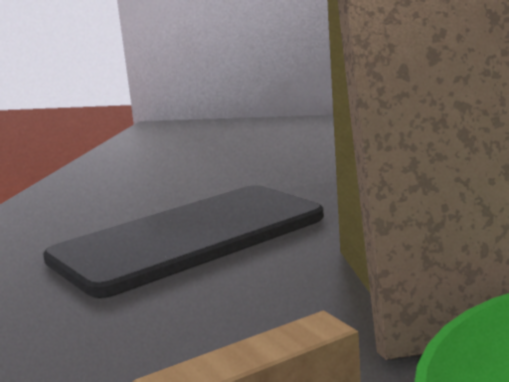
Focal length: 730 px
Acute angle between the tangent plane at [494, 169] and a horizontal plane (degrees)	76 deg
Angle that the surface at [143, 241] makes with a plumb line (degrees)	90 deg
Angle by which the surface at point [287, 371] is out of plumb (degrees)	0 deg
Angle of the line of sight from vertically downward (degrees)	73 deg
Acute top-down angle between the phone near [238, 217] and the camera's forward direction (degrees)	54 deg
